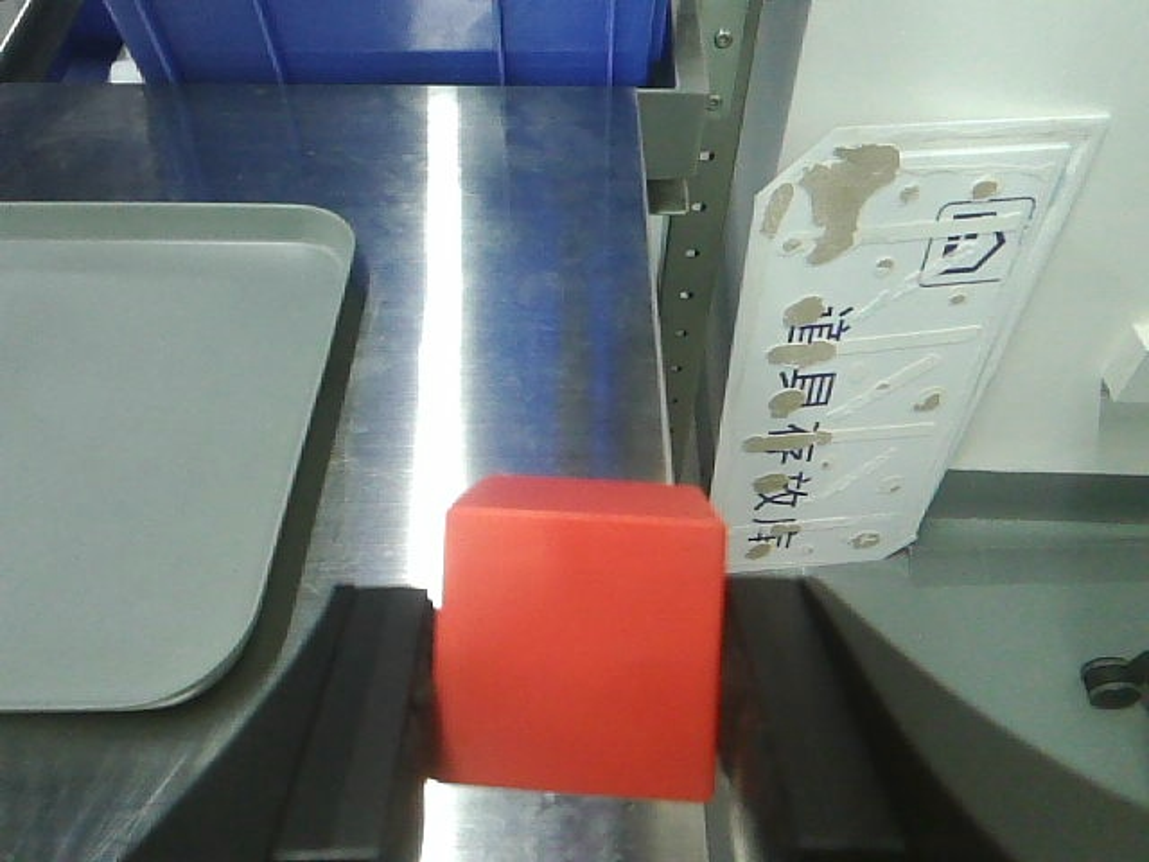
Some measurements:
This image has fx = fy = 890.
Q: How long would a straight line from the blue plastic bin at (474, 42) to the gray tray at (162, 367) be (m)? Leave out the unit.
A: 0.280
